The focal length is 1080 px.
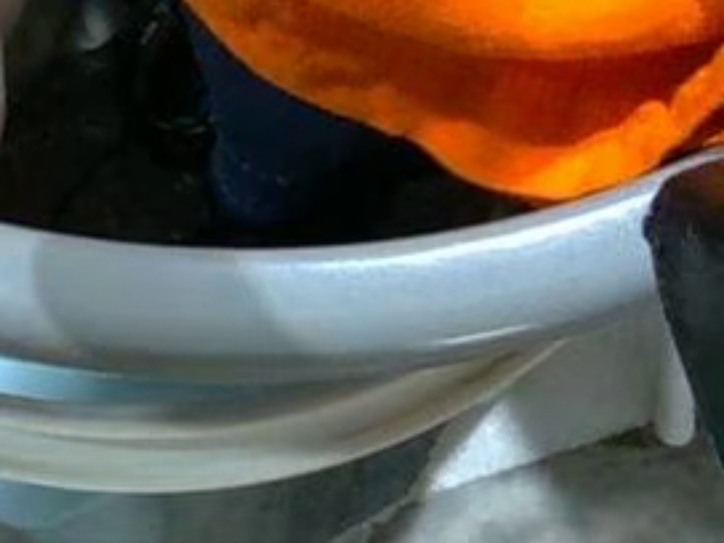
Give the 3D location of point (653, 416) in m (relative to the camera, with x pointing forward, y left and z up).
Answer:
(0.703, -0.175, -0.087)

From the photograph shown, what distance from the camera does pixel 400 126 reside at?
154 millimetres

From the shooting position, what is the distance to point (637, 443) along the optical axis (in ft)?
2.303

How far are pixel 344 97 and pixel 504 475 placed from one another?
22.23 inches

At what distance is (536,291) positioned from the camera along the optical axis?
0.142 m

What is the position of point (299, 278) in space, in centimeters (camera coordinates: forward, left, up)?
(13.8, 0.8, -0.1)

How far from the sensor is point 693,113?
0.145 meters

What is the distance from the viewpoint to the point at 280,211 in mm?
203

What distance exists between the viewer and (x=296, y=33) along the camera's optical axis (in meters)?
0.140

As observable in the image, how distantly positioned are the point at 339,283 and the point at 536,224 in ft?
0.086

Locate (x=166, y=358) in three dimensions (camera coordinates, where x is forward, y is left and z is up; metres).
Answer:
(0.139, 0.025, -0.011)

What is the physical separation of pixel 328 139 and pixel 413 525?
0.530m

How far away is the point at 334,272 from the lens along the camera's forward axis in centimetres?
13.8

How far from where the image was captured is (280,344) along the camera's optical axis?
139 mm

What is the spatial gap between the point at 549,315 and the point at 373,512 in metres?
0.555

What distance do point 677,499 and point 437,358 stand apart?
1.939ft

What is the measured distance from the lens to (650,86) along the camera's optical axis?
15.0 centimetres
